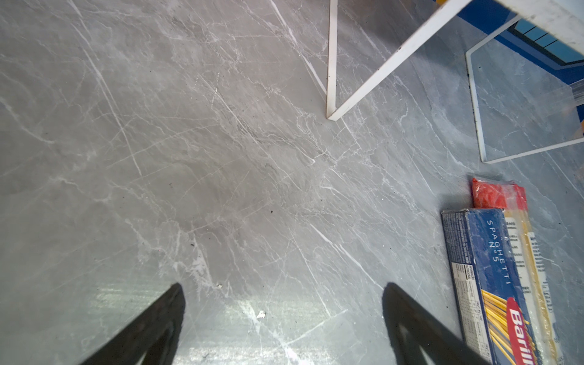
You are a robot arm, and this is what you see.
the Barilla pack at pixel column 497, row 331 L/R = Right.
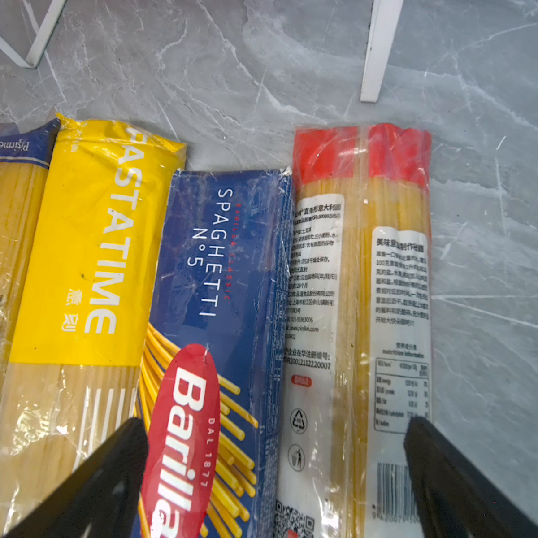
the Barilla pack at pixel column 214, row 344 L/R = Left.
